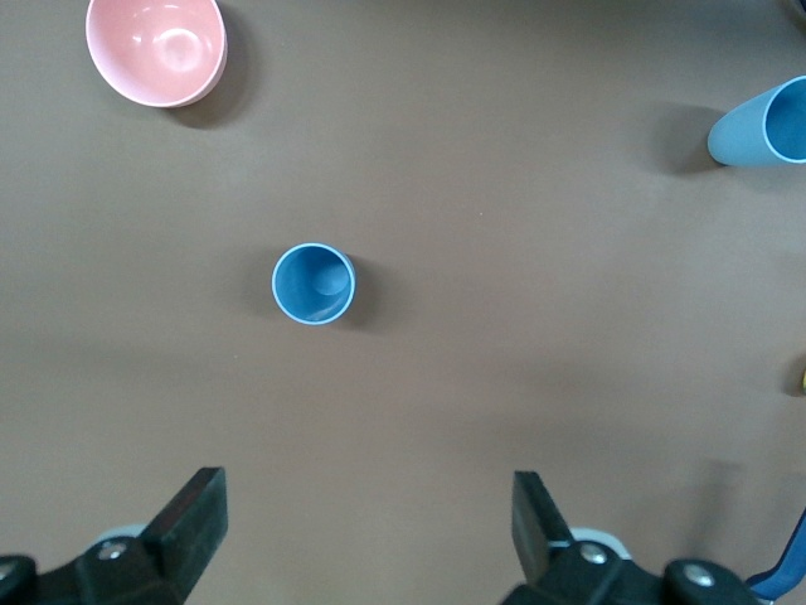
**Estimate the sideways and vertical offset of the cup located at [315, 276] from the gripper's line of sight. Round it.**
9 cm left and 4 cm up should do it.

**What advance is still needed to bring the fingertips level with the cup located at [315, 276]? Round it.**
I'd say 42 cm.

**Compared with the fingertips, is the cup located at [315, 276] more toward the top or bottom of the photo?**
The cup located at [315, 276] is nearer the top of the photo than the fingertips.

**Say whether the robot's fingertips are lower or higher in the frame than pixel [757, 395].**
The robot's fingertips are lower in the frame.

